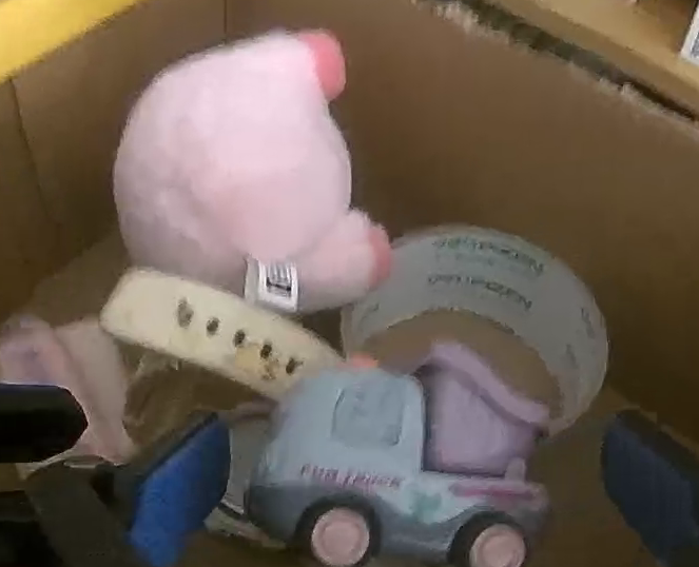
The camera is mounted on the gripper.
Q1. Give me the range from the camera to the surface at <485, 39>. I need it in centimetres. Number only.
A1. 21.5

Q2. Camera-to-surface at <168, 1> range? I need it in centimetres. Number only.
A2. 25.7

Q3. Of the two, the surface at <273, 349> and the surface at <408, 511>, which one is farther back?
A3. surface at <273, 349>

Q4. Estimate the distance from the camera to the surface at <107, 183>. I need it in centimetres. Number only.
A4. 28.4

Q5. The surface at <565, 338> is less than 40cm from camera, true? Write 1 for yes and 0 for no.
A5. 1

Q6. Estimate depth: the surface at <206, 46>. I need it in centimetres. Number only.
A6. 28.7

